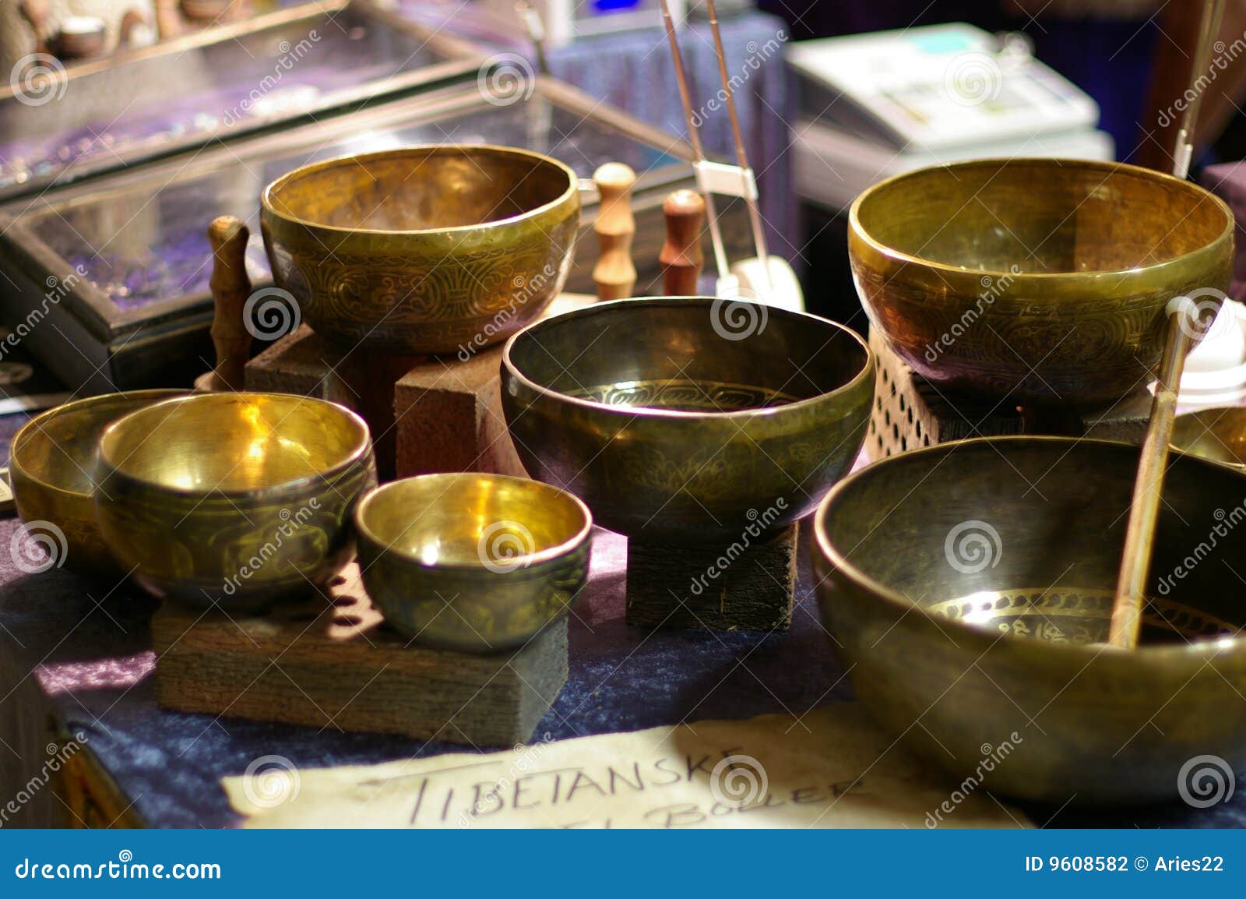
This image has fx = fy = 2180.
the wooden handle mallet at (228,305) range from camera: 1138 mm
